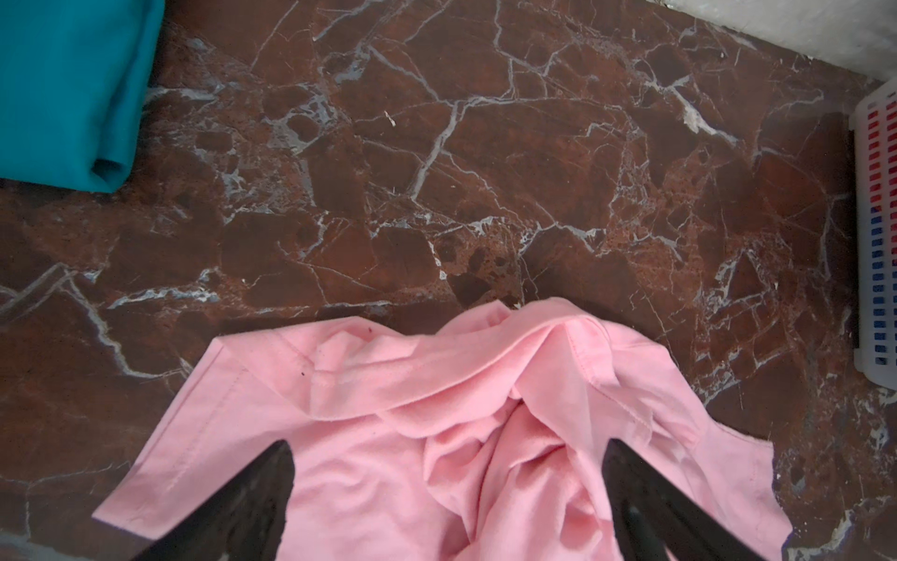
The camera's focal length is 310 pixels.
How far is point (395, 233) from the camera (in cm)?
22.0
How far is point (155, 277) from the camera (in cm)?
18.6
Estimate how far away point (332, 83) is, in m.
0.220
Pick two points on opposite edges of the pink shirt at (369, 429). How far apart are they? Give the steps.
Physical size ≈ 41.2 cm
Opposite edges: (155, 430), (728, 428)
Size in the image = sqrt((728 - 155)^2 + (430 - 428)^2) = 573 px
